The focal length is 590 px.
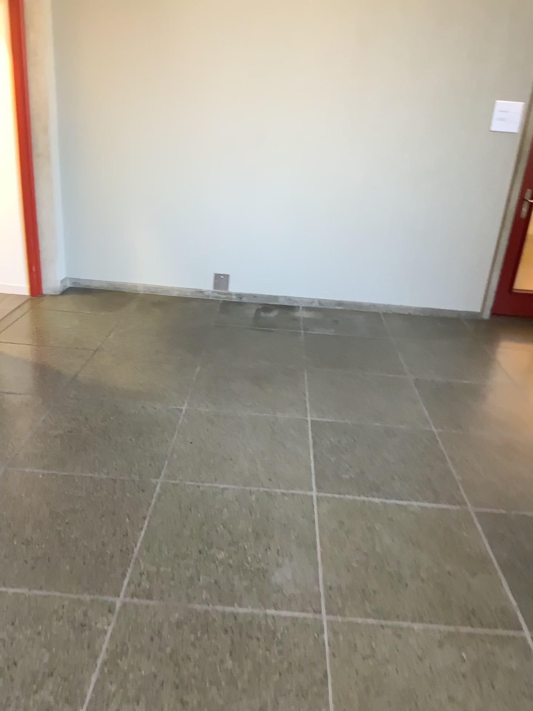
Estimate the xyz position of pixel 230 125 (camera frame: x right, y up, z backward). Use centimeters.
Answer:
(-27, 173, -456)

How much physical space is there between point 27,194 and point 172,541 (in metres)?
3.26

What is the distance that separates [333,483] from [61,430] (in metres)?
1.35

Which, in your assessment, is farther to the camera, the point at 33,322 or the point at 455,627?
the point at 33,322

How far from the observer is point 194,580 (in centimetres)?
208

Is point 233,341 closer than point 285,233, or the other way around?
point 233,341

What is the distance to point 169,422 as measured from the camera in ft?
10.1

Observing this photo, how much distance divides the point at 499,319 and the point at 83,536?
153 inches

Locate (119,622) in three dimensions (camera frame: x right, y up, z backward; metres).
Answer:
(-0.47, -0.88, -1.88)

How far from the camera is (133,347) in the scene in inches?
155

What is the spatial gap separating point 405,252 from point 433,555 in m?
3.07

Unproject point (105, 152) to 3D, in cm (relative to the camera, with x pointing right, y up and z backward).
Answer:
(-127, 155, -466)

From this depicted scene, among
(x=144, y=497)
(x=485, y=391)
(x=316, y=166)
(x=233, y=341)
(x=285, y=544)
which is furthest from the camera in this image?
(x=316, y=166)

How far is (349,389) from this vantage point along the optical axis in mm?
3617

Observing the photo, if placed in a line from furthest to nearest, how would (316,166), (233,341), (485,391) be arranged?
(316,166), (233,341), (485,391)

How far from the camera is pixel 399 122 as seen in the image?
14.8 ft

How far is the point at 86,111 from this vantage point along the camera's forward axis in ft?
14.9

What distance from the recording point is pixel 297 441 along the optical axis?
118 inches

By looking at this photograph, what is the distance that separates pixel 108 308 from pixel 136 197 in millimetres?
945

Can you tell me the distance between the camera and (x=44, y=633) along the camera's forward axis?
5.99 feet

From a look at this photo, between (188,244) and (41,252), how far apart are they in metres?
1.17

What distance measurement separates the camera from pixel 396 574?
2.18 m

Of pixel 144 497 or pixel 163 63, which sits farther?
pixel 163 63
